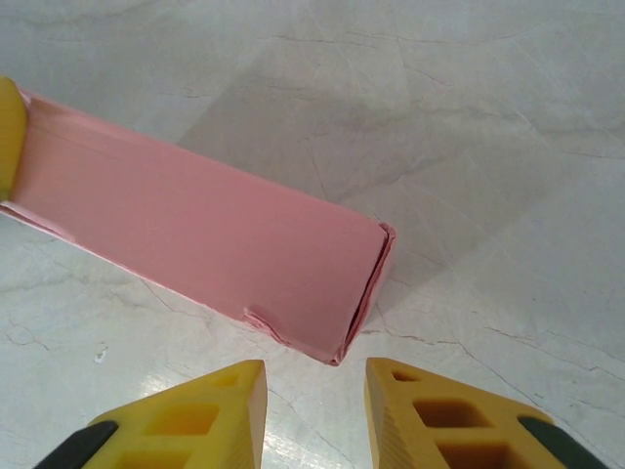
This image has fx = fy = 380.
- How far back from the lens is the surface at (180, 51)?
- 9.6 inches.
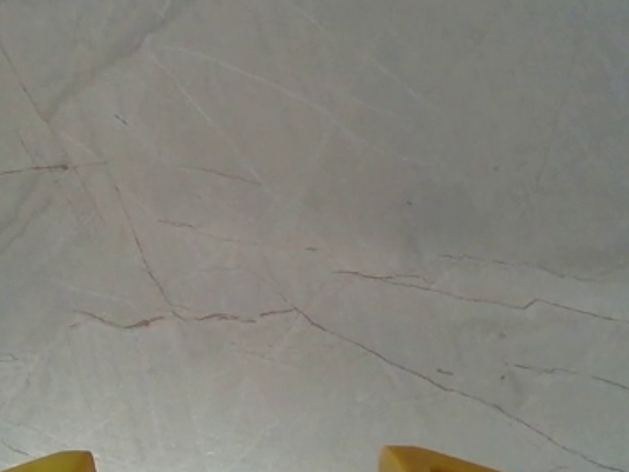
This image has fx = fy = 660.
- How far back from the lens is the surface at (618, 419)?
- 6.8 inches.
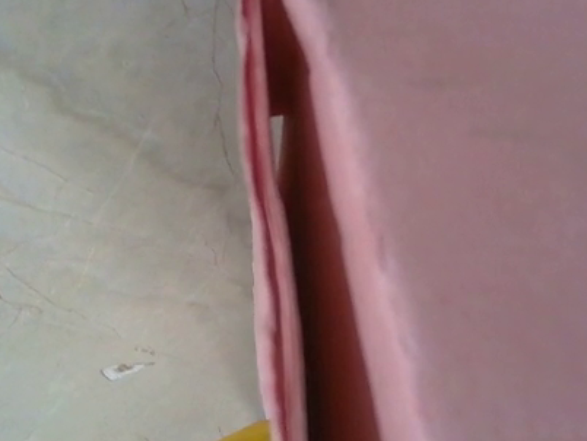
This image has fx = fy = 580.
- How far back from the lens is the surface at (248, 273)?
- 5.1 inches.
